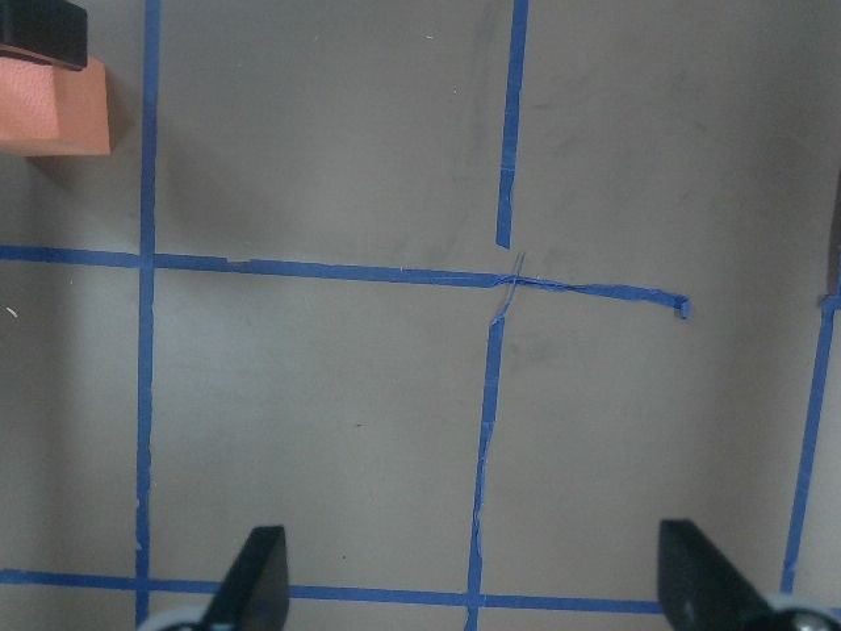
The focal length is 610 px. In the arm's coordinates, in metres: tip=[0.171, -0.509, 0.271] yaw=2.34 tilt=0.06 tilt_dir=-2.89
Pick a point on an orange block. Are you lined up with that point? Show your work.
Orange block: pixel (54, 108)
Going straight down, the gripper lands at: (432, 379)
Gap right in the picture: about -0.215 m
Gap up in the picture: about 0.173 m
Picture right, in the arm's axes = (cos(yaw), sin(yaw)) = (cos(2.34), sin(2.34)) = (-0.696, 0.718)
Picture up, in the arm's axes = (-sin(yaw), cos(yaw)) = (-0.718, -0.696)
Move = gap right * picture right + gap up * picture up = -0.215 * (-0.696, 0.718) + 0.173 * (-0.718, -0.696) = (0.025, -0.275) m
Target = tip + move = (0.171, -0.509) + (0.025, -0.275) = (0.196, -0.784) m
Length of the move = sqrt(0.025^2 + (-0.275)^2) = 0.276 m
Lined up (within 0.02 m)? 0.276 >= 0.02, so no
